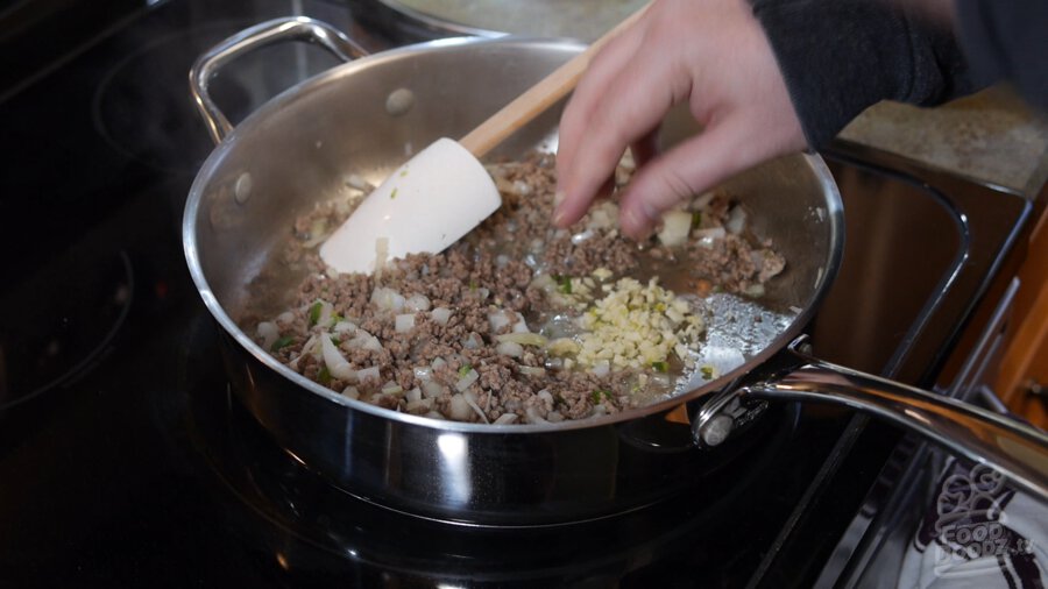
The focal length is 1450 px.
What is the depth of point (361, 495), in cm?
56.5
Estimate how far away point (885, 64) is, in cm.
49.3
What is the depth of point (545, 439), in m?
0.51
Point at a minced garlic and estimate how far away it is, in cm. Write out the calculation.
Location: (637, 326)
Edge pixels: (579, 335), (701, 318)
Size in the image = √((701 - 579)² + (335 - 318)²) = 123 px
Physical size ≈ 5.4 cm
Distance = focal length · physical size / size in the image = 1450 · 5.4 / 123 = 63.7 cm
